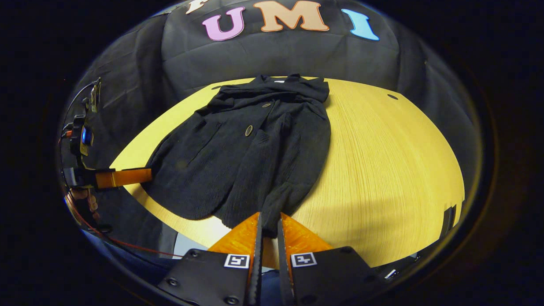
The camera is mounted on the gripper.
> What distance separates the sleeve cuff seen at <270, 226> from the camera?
11.3 cm.
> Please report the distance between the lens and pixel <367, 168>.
16.4 cm.
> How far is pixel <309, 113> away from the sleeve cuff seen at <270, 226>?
23.7 cm.
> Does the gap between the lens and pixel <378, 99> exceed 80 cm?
No.
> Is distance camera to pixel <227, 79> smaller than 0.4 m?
No.
